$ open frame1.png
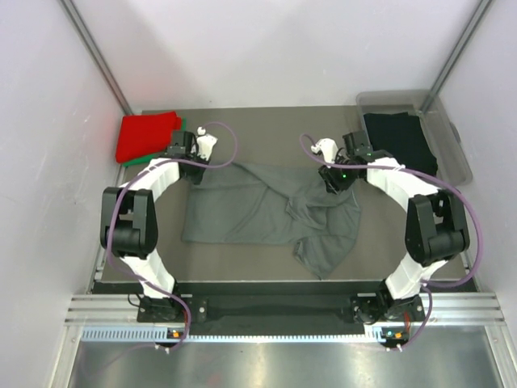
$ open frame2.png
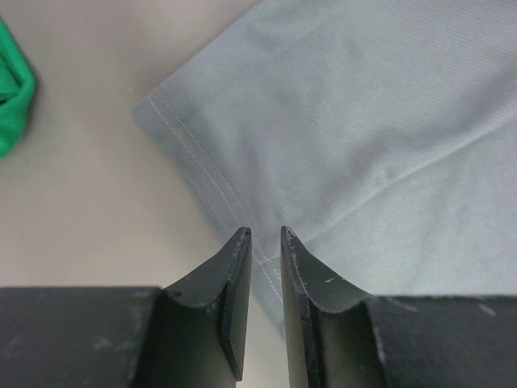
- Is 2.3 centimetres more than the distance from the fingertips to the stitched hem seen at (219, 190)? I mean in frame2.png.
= Nope.
